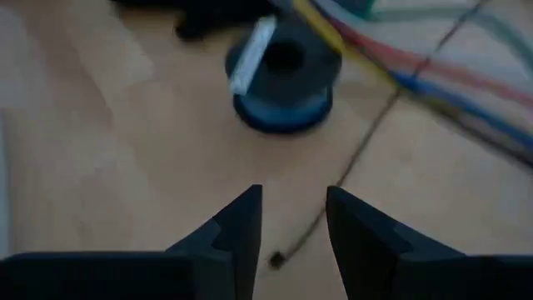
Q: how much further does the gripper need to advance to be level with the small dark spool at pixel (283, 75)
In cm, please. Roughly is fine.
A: 6
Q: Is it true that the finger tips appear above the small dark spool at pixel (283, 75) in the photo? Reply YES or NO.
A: NO
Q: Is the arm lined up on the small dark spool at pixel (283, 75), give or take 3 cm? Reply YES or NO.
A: NO
